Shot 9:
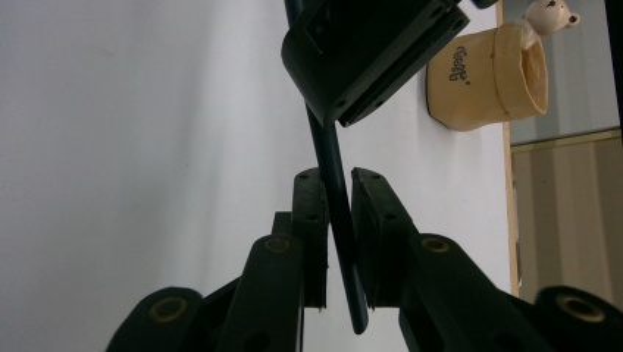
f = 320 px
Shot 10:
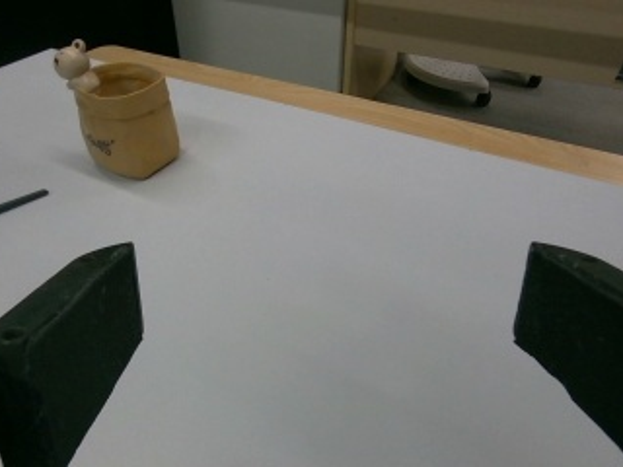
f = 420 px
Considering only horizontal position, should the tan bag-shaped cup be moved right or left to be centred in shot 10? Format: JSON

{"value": "right"}

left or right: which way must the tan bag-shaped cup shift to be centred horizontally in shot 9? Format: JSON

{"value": "left"}

